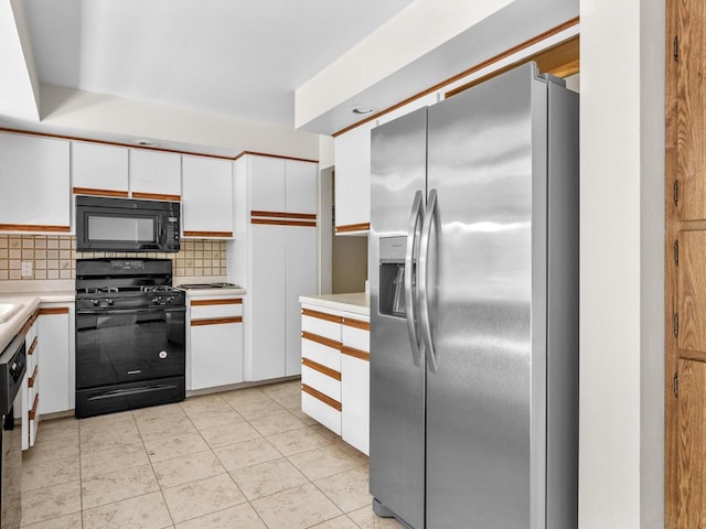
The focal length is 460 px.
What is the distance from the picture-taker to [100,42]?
2646 millimetres

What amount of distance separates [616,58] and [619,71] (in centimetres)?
4

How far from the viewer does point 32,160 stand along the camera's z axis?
3445 millimetres

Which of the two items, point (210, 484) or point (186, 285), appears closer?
point (210, 484)

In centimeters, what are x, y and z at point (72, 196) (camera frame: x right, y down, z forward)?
(-220, -53, 360)

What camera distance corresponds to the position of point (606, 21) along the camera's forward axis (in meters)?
1.43

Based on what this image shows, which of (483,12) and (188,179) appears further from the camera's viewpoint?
(188,179)

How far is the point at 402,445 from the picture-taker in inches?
77.3

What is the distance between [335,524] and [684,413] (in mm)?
1473

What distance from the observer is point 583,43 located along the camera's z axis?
58.6 inches

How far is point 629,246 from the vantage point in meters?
1.37

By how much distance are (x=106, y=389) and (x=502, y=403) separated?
10.4 ft

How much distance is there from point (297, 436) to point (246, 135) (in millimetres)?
2604

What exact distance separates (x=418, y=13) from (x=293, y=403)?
2941mm

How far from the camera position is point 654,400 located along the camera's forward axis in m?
1.41

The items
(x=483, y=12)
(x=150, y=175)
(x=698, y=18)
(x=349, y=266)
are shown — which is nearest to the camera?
(x=698, y=18)

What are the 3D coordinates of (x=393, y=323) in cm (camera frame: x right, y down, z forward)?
(18, 26, 201)

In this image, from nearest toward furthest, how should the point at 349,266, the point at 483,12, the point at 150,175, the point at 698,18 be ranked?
the point at 698,18 < the point at 483,12 < the point at 150,175 < the point at 349,266

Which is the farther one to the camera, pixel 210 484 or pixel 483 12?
pixel 210 484

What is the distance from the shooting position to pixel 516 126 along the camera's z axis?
148 centimetres

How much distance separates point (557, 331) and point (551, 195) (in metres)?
0.45

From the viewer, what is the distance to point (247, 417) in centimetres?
349

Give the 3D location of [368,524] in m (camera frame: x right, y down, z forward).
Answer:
(0.07, 1.18, 2.08)
